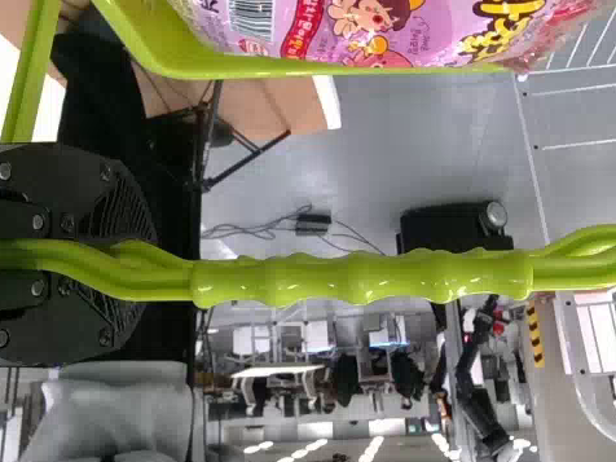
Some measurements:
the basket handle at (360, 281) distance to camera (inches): 6.1
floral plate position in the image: No floral plate in this image.
